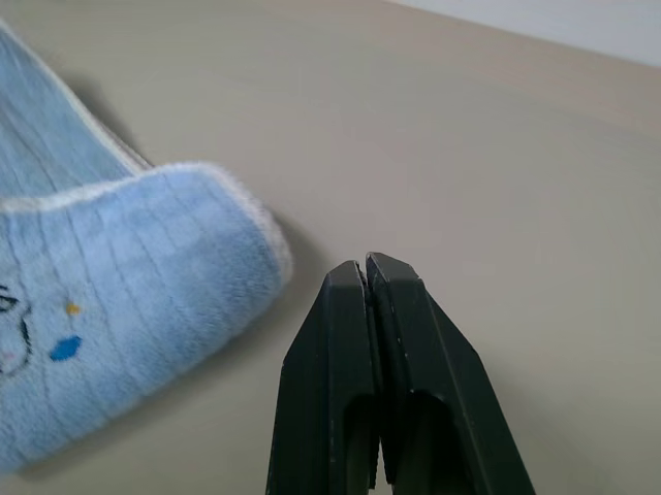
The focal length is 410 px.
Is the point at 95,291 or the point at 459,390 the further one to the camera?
the point at 95,291

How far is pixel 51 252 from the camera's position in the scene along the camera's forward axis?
18.3 centimetres

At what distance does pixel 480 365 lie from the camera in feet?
0.21

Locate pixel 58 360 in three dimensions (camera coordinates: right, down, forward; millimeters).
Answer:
(-100, 42, 151)

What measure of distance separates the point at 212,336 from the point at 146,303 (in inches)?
1.22

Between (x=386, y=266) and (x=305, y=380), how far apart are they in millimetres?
32

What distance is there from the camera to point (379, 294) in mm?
76

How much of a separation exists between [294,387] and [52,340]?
138mm

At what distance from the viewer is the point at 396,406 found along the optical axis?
0.06 metres

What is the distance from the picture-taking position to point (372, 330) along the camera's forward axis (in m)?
0.07

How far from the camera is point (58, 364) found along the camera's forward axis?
0.15 m

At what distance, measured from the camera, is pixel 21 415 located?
5.49 inches

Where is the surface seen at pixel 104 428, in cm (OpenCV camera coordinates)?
(-7.8, 6.4, 14.2)

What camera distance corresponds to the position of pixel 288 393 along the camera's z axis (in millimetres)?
61

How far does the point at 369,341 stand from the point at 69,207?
194 millimetres

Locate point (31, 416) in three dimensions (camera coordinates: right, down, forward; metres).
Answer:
(-0.102, 0.059, 0.139)

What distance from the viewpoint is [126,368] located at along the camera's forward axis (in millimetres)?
147

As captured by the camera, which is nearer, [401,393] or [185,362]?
[401,393]

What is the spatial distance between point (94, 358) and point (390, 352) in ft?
0.43
